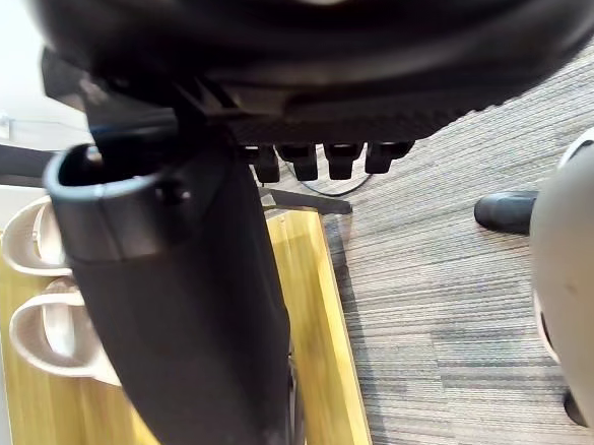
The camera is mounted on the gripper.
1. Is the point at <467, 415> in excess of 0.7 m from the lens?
No.
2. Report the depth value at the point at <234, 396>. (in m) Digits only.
0.061
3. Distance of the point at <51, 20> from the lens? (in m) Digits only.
0.043
